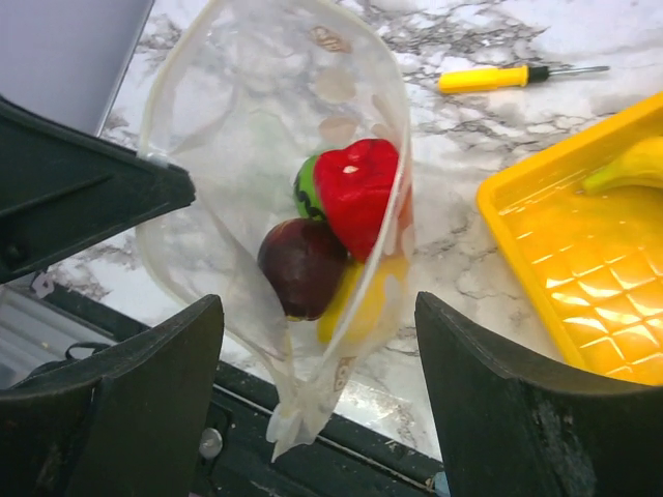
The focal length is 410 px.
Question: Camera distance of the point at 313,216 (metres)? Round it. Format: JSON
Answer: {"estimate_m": 0.33}

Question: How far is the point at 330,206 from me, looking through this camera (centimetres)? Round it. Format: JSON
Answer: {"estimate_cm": 29}

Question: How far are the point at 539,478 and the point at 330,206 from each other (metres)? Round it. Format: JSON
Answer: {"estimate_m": 0.24}

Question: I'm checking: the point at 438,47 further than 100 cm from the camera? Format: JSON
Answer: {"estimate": false}

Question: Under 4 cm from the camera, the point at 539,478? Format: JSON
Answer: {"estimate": false}

